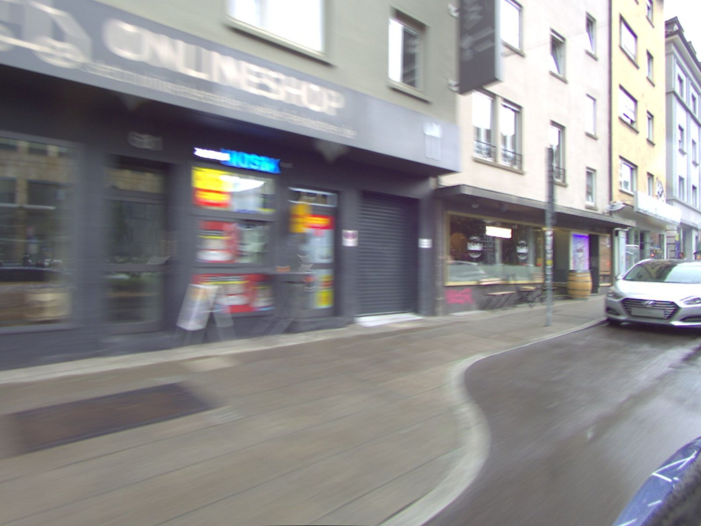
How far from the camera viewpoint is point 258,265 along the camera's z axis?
7.28 meters

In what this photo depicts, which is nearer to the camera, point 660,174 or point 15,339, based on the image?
point 15,339

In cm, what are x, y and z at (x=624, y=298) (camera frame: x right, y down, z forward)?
(573, 72, 963)

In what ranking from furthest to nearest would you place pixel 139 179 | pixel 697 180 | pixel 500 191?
pixel 697 180, pixel 500 191, pixel 139 179

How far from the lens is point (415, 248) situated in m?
10.3

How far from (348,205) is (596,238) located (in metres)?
12.7

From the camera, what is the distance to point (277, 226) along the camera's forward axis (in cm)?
753

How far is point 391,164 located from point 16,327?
712 centimetres

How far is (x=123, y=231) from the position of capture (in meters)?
8.83

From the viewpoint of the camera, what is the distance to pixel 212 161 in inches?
264

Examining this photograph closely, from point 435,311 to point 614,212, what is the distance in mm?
11592

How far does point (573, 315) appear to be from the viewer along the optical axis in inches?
426

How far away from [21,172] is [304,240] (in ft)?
18.1

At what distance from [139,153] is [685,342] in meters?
9.86

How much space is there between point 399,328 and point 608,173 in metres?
13.8

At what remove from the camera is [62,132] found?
17.5 ft

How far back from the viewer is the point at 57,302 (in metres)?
5.32

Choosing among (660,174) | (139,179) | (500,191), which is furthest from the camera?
(660,174)

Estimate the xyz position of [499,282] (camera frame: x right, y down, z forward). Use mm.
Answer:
(4105, 522, 12409)

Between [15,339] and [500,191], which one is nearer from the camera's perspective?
[15,339]

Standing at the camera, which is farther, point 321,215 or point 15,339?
point 321,215

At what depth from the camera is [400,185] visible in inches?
380

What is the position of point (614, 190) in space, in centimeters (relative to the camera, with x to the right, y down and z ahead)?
(1036, -275, 1796)
